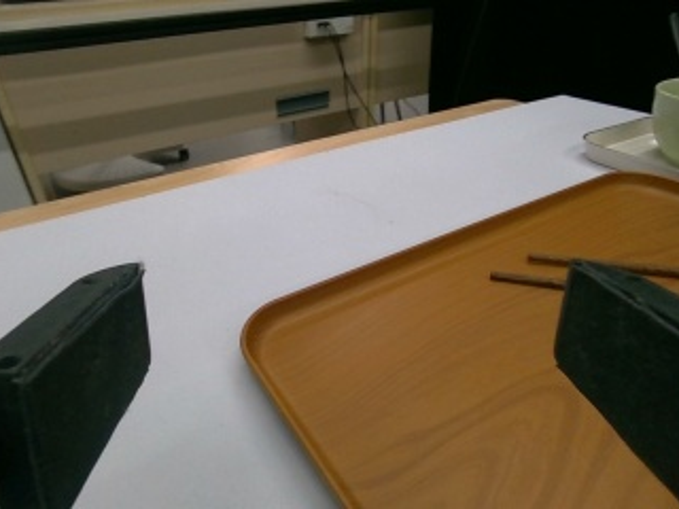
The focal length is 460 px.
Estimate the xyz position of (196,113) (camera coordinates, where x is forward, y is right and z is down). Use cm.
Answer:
(139.2, -44.5, -43.7)

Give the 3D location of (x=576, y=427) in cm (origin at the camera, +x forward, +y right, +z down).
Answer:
(20.3, 10.0, 7.4)

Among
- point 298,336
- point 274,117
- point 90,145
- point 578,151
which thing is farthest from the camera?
point 274,117

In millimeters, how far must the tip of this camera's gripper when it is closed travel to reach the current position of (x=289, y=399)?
121

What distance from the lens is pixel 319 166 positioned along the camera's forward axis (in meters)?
0.470

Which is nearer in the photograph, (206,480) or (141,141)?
(206,480)

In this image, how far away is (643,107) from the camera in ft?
3.575

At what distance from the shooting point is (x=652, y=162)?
1.385 feet

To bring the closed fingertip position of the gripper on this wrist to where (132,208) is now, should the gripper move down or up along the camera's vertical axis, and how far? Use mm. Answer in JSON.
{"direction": "up", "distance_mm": 48}

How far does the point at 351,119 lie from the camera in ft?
5.555

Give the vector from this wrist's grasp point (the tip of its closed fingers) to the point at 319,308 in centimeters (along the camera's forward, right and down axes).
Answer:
(15.7, -1.3, 2.4)

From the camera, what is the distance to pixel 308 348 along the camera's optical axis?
0.802ft

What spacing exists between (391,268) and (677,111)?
302 mm

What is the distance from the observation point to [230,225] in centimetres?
36.5

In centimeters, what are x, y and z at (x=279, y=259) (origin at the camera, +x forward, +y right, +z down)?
(32.2, -4.3, 0.4)

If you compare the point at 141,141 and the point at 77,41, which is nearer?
the point at 77,41

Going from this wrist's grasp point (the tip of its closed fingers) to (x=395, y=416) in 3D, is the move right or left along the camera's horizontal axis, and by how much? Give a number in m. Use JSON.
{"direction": "right", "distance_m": 0.024}

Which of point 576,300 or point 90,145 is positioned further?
point 90,145

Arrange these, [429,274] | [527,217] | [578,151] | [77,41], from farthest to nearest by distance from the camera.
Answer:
[77,41], [578,151], [527,217], [429,274]

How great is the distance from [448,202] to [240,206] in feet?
0.579

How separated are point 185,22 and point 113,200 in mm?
720

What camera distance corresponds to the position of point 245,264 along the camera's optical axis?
317 mm

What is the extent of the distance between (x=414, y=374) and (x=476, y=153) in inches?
12.87

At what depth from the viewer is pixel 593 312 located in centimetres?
9.1

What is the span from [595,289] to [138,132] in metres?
1.447

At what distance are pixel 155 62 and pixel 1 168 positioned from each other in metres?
0.503

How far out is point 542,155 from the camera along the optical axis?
484 millimetres
